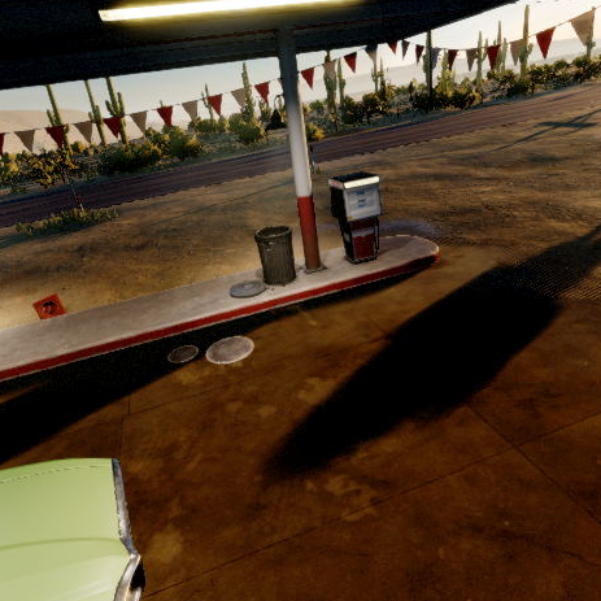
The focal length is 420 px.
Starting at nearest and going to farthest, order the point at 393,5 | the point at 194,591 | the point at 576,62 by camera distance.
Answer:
the point at 194,591 < the point at 393,5 < the point at 576,62

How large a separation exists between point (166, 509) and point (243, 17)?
6115 millimetres

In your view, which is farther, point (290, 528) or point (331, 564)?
point (290, 528)

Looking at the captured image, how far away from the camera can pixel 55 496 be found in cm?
275

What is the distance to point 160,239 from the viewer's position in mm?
10950

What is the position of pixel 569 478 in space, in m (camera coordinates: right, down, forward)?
(2.18, 1.42, 3.60)

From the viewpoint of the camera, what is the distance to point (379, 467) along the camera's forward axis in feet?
12.5

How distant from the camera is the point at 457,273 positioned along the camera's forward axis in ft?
23.5

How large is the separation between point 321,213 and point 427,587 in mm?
9407

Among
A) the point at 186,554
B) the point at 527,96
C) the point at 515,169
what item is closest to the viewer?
the point at 186,554

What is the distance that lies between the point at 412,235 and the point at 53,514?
8.18m

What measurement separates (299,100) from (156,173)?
19.3 m

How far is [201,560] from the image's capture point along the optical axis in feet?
10.7

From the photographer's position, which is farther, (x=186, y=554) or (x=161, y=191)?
(x=161, y=191)

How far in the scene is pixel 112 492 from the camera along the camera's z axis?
2851 mm

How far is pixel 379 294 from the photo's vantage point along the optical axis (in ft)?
22.4

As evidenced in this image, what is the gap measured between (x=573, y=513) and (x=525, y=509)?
34 cm

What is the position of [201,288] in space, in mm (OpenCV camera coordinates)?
(-1795, -244, 7452)

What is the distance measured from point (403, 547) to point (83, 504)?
7.28 feet

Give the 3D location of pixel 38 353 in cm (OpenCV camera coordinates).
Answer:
(-385, 75, 603)

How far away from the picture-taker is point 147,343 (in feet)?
20.7

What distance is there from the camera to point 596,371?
15.1ft

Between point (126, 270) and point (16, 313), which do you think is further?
point (126, 270)
